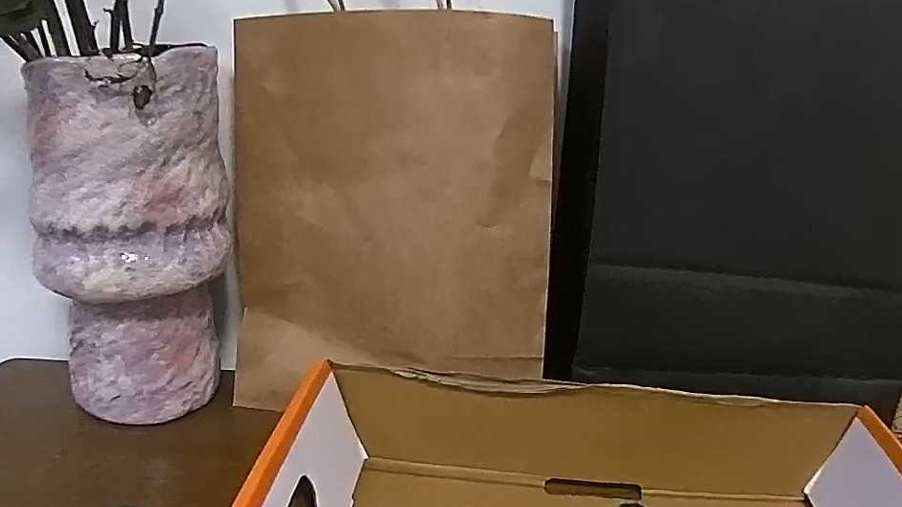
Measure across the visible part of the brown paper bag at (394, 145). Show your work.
Physical size: about 20.4 cm
Opposite edges: (235, 145), (550, 145)
Size in the image = 550 - 235 = 315 px
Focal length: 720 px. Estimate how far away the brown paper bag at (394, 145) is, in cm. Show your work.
Depth = focal length * physical size / size in the image = 720 * 20.4 / 315 = 46.6 cm
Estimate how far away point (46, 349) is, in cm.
57.0
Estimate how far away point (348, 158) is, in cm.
43.8
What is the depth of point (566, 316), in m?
0.452
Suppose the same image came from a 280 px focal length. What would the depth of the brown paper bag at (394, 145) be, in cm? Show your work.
Depth = focal length * physical size / size in the image = 280 * 20.4 / 315 = 18.1 cm
